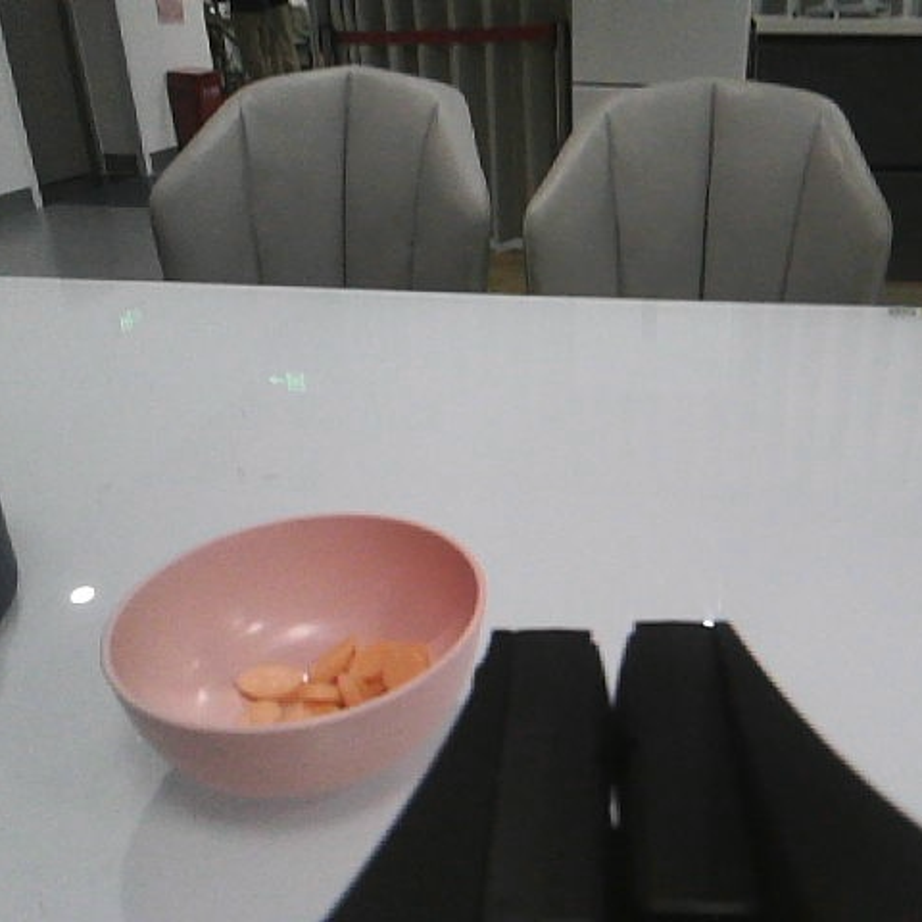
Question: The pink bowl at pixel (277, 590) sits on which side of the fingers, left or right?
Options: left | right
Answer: left

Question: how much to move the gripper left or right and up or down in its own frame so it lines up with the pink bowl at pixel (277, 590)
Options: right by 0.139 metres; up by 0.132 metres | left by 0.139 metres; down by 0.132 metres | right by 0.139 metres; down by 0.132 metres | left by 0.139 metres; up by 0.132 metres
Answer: left by 0.139 metres; down by 0.132 metres

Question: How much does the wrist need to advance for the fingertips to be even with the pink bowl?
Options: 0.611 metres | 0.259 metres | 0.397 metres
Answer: 0.259 metres

